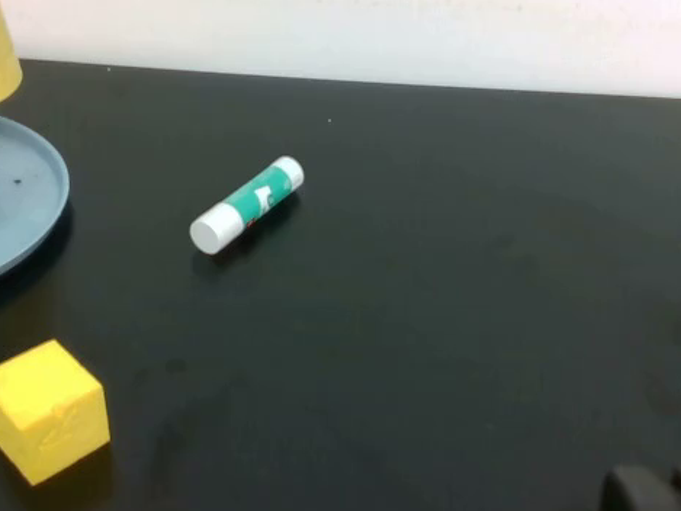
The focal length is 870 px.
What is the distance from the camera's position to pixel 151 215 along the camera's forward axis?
0.495 meters

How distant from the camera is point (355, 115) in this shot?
60.8 cm

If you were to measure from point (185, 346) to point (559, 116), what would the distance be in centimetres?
34.2

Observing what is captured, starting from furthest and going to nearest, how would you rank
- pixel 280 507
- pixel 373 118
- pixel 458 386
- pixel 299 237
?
pixel 373 118 → pixel 299 237 → pixel 458 386 → pixel 280 507

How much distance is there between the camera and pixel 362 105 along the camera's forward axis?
620 millimetres

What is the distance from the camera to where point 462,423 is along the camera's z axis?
392mm

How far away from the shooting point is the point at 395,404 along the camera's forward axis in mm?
398

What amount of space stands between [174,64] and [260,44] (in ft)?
0.221

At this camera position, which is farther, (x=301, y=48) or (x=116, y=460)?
(x=301, y=48)

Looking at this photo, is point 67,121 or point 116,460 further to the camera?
point 67,121

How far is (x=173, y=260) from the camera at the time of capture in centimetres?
46.5

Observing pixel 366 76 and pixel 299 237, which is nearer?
pixel 299 237

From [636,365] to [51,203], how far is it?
12.53 inches

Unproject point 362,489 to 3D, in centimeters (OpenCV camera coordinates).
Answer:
(0.9, 9.6, 35.8)

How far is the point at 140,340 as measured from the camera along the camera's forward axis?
41.5 centimetres

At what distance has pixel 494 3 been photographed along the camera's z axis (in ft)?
2.085

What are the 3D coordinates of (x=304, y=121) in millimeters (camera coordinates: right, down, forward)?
(-25, -91, 595)

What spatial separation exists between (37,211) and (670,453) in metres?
0.340

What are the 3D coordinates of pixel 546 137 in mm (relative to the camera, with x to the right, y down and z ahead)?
(139, -80, 603)

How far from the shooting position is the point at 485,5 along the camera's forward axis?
0.636 meters

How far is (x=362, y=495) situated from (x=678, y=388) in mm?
169

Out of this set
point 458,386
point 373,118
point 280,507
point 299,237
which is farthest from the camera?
point 373,118

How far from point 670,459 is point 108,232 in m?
0.303
